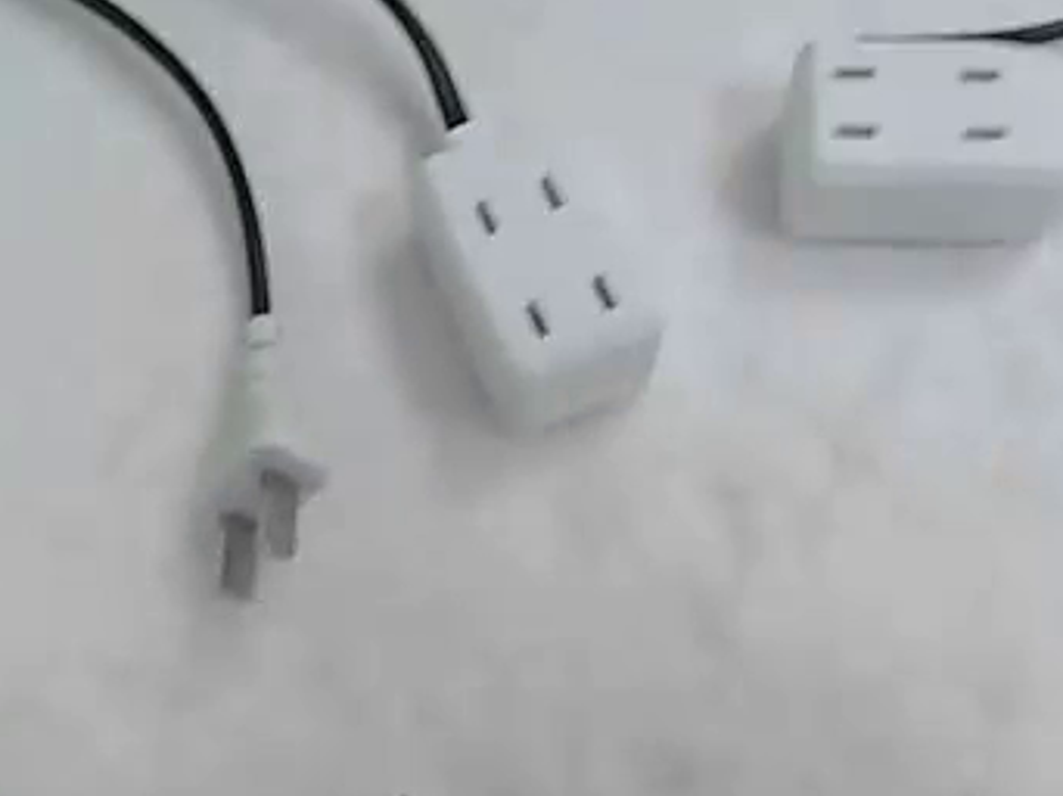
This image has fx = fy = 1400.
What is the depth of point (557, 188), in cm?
23.8
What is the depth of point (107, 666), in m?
0.234
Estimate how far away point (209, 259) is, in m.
0.259
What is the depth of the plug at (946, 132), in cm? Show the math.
Real size ≈ 3.3 cm
Endpoints: (946, 41), (946, 240)
Size in the image = 240 − 41 = 199 px
Depth = focal length × real size ÷ size in the image = 1400 × 3.3 ÷ 199 = 23.2 cm
